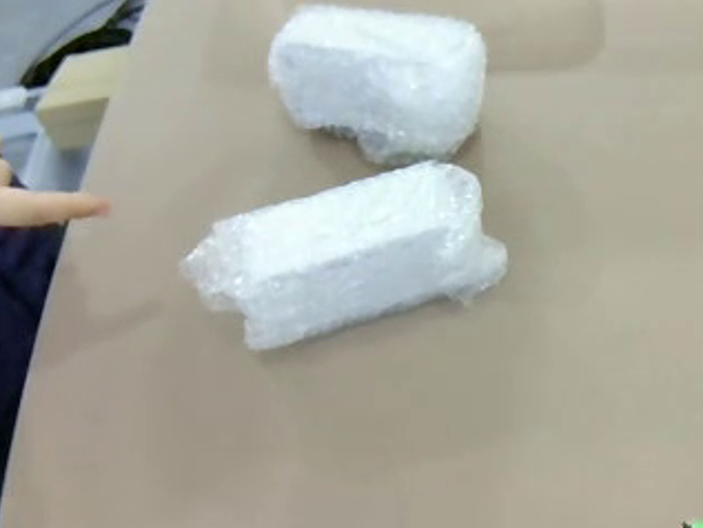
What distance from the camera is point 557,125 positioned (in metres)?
0.577

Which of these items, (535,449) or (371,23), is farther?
(371,23)

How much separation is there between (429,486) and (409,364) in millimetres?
81

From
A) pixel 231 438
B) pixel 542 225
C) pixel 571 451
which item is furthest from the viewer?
pixel 542 225

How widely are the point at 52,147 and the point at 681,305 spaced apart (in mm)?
1644

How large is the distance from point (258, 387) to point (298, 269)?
9.5 centimetres

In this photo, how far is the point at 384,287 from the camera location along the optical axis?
0.490m

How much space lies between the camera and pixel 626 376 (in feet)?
1.537

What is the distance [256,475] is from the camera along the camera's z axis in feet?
1.584

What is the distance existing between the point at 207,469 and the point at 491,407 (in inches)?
7.17

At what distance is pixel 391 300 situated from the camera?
50.1 cm

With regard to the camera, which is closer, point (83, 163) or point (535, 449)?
point (535, 449)

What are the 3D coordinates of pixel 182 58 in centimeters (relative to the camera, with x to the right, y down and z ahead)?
(-15.2, -18.2, 69.3)

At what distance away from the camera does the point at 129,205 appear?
61.7cm

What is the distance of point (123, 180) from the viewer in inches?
24.90

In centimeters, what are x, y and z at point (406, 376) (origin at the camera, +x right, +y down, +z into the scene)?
(3.4, 7.0, 49.7)

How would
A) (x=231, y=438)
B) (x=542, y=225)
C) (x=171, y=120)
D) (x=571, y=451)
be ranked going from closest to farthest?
(x=571, y=451) < (x=231, y=438) < (x=542, y=225) < (x=171, y=120)

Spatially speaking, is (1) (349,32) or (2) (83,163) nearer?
(1) (349,32)

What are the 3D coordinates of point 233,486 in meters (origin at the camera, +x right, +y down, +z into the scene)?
(-0.075, 0.136, 0.482)

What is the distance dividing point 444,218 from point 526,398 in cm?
12.0

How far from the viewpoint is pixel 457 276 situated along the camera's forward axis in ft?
1.601

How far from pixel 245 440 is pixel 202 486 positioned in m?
0.040

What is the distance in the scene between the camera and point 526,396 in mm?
475
